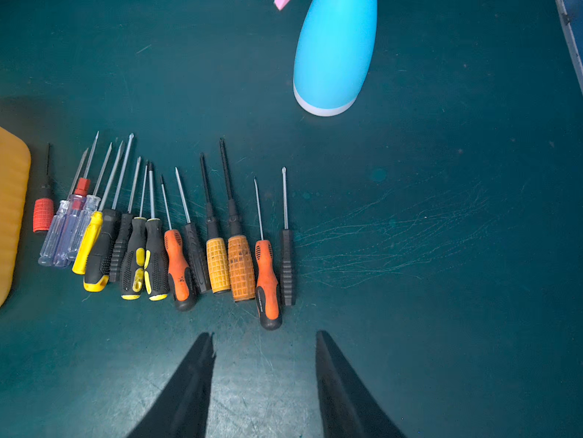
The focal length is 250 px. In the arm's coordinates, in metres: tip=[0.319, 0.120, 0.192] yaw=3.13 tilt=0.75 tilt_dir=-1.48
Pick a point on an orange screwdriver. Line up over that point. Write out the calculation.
Orange screwdriver: at (266, 284)
Going straight down, the gripper lands at: (273, 318)
Offset right in the picture ≈ -0.007 m
Offset up in the picture ≈ 0.031 m
Picture right, in the arm's axes = (cos(yaw), sin(yaw)) = (cos(3.13), sin(3.13)) = (-1.000, 0.012)
Picture up, in the arm's axes = (-sin(yaw), cos(yaw)) = (-0.012, -1.000)
Move = offset right · picture right + offset up · picture up = -0.007 · (-1.000, 0.012) + 0.031 · (-0.012, -1.000) = (0.007, -0.031) m
New position = tip + move = (0.319, 0.120) + (0.007, -0.031) = (0.326, 0.089) m
Length of the move = √(0.007² + (-0.031)²) = 0.032 m
Lined up to begin with (within 0.02 m)? 0.032 ≥ 0.02, so no
